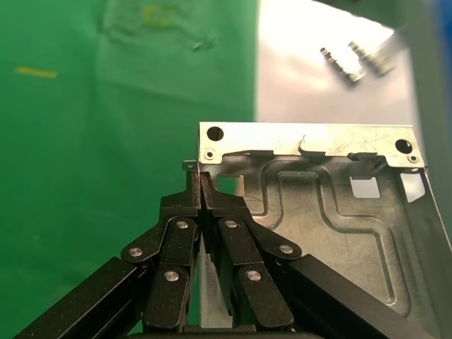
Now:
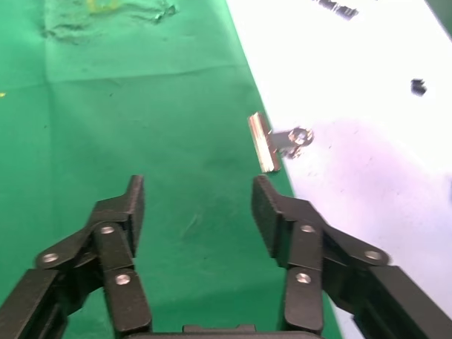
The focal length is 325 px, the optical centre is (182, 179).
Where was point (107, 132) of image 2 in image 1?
[130, 135]
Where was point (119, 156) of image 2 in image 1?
[134, 158]
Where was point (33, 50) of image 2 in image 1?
[88, 42]
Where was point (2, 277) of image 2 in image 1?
[25, 227]
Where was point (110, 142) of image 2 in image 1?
[130, 145]
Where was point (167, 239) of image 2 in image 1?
hidden
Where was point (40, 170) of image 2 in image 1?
[71, 150]
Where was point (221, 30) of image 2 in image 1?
[243, 75]
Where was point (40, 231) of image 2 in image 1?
[60, 200]
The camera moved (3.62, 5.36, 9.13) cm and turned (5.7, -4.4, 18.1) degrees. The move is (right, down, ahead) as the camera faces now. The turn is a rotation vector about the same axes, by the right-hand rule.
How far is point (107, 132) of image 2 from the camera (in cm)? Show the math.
Same point in image 1: (130, 135)
Lens distortion: small
Corrected for the turn = (130, 135) rotated by (-5.7, 4.4, -18.1) degrees = (149, 181)
Disparity in y = 181 − 132 = 49 px
Pixels from centre = 181 − 179 = 2 px
Depth = (focal length × move down − pixels from centre × move ahead) ÷ disparity = (325 × 5.36 − 2 × 9.13) ÷ 49 = (1742 − 18.26) ÷ 49 = 1723.74 ÷ 49 = 35.2 cm
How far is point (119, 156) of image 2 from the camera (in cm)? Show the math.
Same point in image 1: (134, 158)
Lens distortion: small
Corrected for the turn = (134, 158) rotated by (-5.7, 4.4, -18.1) degrees = (160, 202)
Disparity in y = 202 − 156 = 46 px
Pixels from centre = 202 − 179 = 23 px
Depth = (focal length × move down − pixels from centre × move ahead) ÷ disparity = (325 × 5.36 − 23 × 9.13) ÷ 46 = (1742 − 209.99) ÷ 46 = 1532.01 ÷ 46 = 33.3 cm
